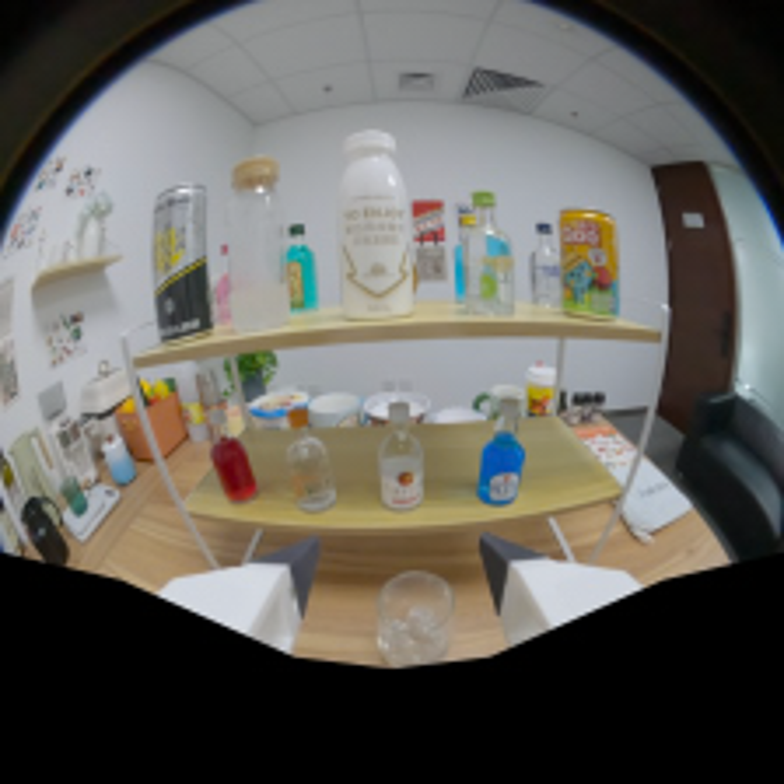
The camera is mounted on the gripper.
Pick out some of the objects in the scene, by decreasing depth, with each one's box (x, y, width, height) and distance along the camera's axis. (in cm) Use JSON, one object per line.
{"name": "white bowl", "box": [427, 406, 59, 18], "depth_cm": 72.7}
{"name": "white bowl", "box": [364, 392, 66, 35], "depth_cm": 67.6}
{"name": "frosted jar with lid", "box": [525, 360, 31, 56], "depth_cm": 66.2}
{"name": "teal bottle", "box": [287, 224, 31, 88], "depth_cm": 29.1}
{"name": "wooden two-tier shelf", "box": [126, 301, 536, 235], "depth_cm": 29.1}
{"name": "clear glass bottle", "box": [532, 224, 32, 84], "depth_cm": 28.1}
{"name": "red liquid bottle", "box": [210, 406, 49, 94], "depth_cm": 25.9}
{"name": "clear drinking glass", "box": [378, 570, 77, 98], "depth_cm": 25.1}
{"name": "clear glass bottle", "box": [287, 406, 49, 105], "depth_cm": 25.0}
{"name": "clear glass bottle", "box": [378, 402, 46, 109], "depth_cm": 24.8}
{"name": "blue liquid bottle", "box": [476, 399, 49, 109], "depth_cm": 24.5}
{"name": "black silver can", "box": [154, 182, 60, 158], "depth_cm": 20.0}
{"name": "clear glass bottle", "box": [462, 192, 52, 123], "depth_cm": 19.6}
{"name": "frosted jar with lid", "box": [228, 158, 62, 174], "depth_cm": 18.7}
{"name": "white bottle", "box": [336, 130, 77, 188], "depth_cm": 18.5}
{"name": "orange yellow can", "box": [560, 206, 60, 112], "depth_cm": 17.7}

